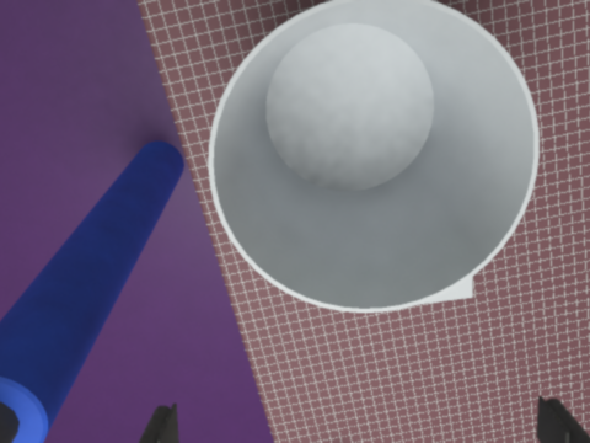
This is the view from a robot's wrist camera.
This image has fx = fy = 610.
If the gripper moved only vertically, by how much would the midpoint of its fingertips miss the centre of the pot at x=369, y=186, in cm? About 3 centimetres.
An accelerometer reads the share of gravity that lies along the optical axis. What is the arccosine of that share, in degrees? About 22°.
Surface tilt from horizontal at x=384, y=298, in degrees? About 81°.
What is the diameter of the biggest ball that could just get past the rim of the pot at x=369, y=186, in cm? About 16 centimetres.
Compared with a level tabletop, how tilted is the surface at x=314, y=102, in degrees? About 0°.
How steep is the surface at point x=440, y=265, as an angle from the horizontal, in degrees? About 81°.
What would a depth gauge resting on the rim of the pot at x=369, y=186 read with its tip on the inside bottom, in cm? About 13 centimetres.
